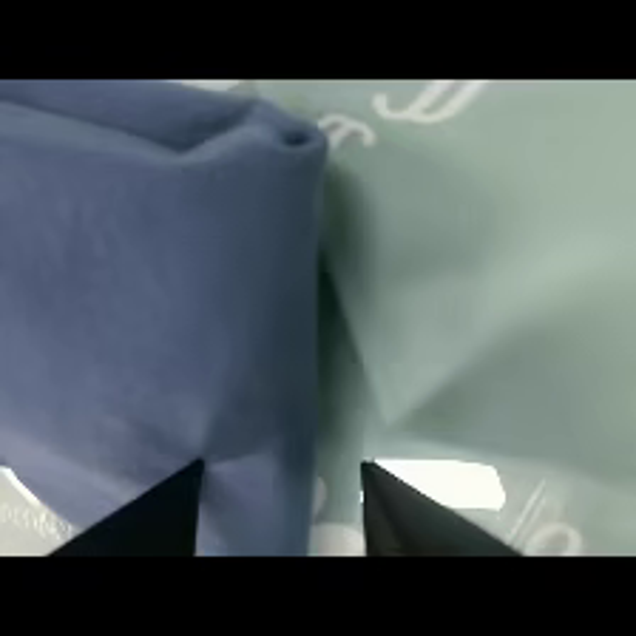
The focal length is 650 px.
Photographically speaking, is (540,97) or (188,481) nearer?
(540,97)

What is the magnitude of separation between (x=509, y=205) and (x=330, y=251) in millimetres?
46

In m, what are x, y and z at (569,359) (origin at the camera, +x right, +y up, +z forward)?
(0.060, -0.001, 0.133)

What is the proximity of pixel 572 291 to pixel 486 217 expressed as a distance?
0.072 feet

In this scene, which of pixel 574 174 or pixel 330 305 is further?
pixel 330 305

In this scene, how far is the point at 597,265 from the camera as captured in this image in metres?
0.122

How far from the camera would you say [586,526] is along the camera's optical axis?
0.150m

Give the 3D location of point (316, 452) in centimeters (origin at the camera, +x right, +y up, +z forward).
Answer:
(1.2, -3.0, 19.7)

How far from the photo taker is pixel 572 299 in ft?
0.418

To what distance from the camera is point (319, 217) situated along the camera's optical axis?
155 mm

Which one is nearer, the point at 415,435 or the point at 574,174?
the point at 574,174

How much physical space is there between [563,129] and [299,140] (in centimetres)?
5.5

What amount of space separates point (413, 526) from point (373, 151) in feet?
0.276

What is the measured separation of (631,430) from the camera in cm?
13.2

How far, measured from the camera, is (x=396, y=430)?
17.4cm

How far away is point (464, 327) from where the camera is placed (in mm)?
146

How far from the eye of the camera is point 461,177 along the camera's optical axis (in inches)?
5.10

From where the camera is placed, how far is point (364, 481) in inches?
7.30

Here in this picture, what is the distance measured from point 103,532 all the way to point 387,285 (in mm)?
85

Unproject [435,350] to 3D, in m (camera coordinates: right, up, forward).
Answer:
(0.038, 0.001, 0.153)
